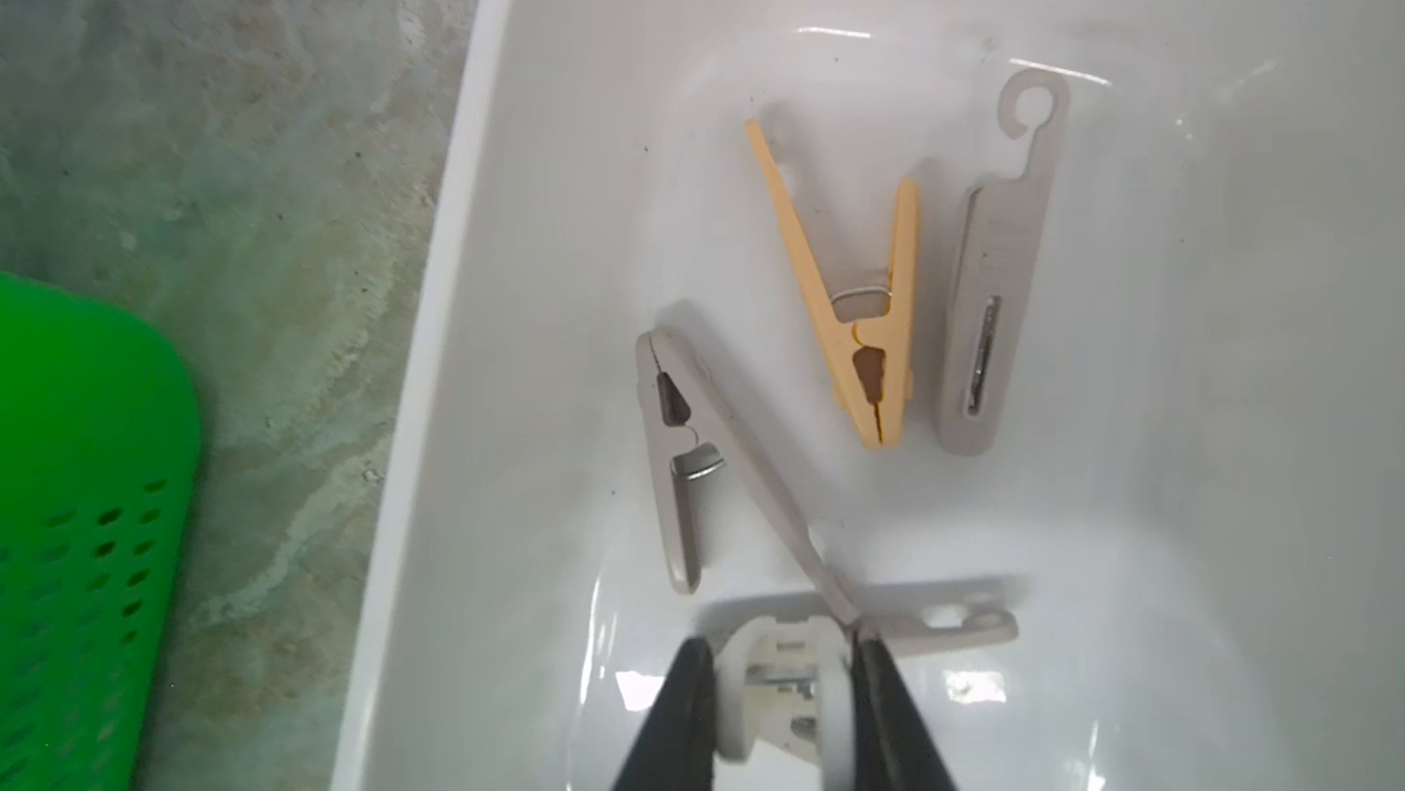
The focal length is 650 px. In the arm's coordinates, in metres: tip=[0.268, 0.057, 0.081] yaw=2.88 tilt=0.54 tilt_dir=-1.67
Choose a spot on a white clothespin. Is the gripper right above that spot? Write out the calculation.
White clothespin: at (835, 719)
Going straight down, the gripper lands at: (825, 552)
Gap right in the picture ~ 0.006 m
Gap up in the picture ~ -0.002 m
Picture right, in the arm's axes = (cos(yaw), sin(yaw)) = (cos(2.88), sin(2.88)) = (-0.966, 0.259)
Picture up, in the arm's axes = (-sin(yaw), cos(yaw)) = (-0.259, -0.966)
Move = gap right * picture right + gap up * picture up = 0.006 * (-0.966, 0.259) + (-0.002) * (-0.259, -0.966) = (-0.005, 0.003) m
New position = tip + move = (0.268, 0.057) + (-0.005, 0.003) = (0.263, 0.060) m
Distance to move = sqrt((-0.005)**2 + 0.003**2) = 0.006 m
Lined up (within 0.02 m)? 0.006 < 0.02, so yes
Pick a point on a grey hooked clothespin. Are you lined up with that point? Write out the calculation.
Grey hooked clothespin: at (996, 268)
Going straight down, the gripper lands at: (825, 552)
Gap right in the picture ~ 0.037 m
Gap up in the picture ~ 0.062 m
Picture right, in the arm's axes = (cos(yaw), sin(yaw)) = (cos(2.88), sin(2.88)) = (-0.966, 0.259)
Picture up, in the arm's axes = (-sin(yaw), cos(yaw)) = (-0.259, -0.966)
Move = gap right * picture right + gap up * picture up = 0.037 * (-0.966, 0.259) + 0.062 * (-0.259, -0.966) = (-0.052, -0.050) m
New position = tip + move = (0.268, 0.057) + (-0.052, -0.050) = (0.216, 0.007) m
Distance to move = sqrt((-0.052)**2 + (-0.050)**2) = 0.072 m
Lined up (within 0.02 m)? 0.072 >= 0.02, so no
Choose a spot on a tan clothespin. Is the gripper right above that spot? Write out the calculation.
Tan clothespin: at (895, 329)
Going straight down, the gripper lands at: (825, 552)
Gap right in the picture ~ 0.017 m
Gap up in the picture ~ 0.049 m
Picture right, in the arm's axes = (cos(yaw), sin(yaw)) = (cos(2.88), sin(2.88)) = (-0.966, 0.259)
Picture up, in the arm's axes = (-sin(yaw), cos(yaw)) = (-0.259, -0.966)
Move = gap right * picture right + gap up * picture up = 0.017 * (-0.966, 0.259) + 0.049 * (-0.259, -0.966) = (-0.029, -0.043) m
New position = tip + move = (0.268, 0.057) + (-0.029, -0.043) = (0.239, 0.014) m
Distance to move = sqrt((-0.029)**2 + (-0.043)**2) = 0.052 m
Lined up (within 0.02 m)? 0.052 >= 0.02, so no
